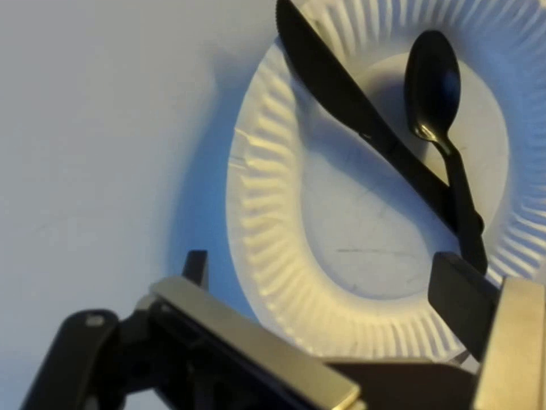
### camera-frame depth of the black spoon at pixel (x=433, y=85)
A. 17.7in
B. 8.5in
B. 8.5in

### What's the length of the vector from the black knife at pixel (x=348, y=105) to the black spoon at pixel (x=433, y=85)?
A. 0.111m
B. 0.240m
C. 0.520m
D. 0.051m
D. 0.051m

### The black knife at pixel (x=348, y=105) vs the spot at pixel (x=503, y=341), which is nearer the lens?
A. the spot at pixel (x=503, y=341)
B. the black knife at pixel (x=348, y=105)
A. the spot at pixel (x=503, y=341)

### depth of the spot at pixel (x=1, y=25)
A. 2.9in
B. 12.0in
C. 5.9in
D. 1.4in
C. 5.9in

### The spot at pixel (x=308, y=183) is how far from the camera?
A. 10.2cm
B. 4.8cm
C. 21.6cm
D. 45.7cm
C. 21.6cm

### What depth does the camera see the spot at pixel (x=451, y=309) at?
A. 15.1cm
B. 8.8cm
A. 15.1cm

